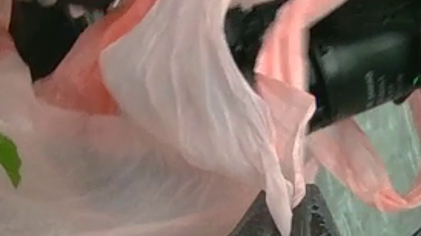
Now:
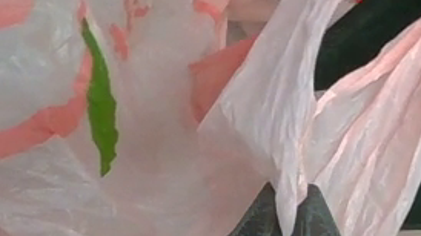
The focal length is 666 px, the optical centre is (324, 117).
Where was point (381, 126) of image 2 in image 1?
out of view
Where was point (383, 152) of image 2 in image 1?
out of view
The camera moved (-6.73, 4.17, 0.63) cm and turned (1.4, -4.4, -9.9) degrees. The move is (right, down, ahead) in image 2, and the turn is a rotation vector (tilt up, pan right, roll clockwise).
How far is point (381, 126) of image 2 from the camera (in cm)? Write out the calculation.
Same point in image 1: out of view, so can't triangulate
Depth ≈ 16.1 cm
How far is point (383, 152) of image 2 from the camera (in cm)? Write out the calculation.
Same point in image 1: out of view, so can't triangulate
Depth ≈ 16.2 cm
